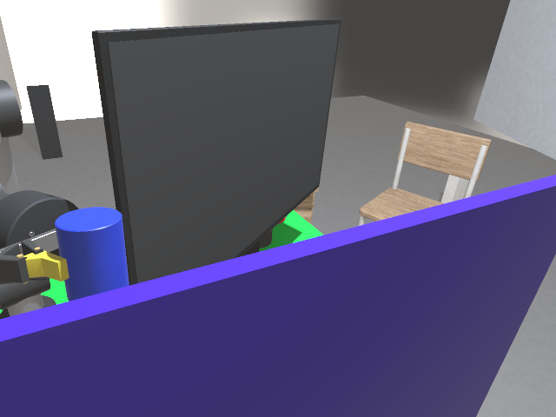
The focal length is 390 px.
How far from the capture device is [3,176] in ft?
1.652

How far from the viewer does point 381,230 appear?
1.181ft

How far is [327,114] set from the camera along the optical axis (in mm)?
867

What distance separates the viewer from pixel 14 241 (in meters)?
0.329

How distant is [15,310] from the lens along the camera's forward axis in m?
0.635

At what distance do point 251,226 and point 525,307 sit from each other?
0.436 metres

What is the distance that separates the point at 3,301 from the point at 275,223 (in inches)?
19.01

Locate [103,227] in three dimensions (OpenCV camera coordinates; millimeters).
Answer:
(-140, 15, 308)

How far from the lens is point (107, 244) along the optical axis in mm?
314

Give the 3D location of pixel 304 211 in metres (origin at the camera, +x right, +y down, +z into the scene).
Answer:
(0.142, 0.017, 2.158)

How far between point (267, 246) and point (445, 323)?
1.737ft

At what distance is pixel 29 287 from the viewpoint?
0.623m

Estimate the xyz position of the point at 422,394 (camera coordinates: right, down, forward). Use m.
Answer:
(0.203, 0.263, 0.571)

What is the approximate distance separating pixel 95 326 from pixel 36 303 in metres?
0.516

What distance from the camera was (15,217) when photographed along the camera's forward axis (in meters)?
0.329

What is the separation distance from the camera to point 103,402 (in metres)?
0.275

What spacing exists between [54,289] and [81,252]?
22.47 inches
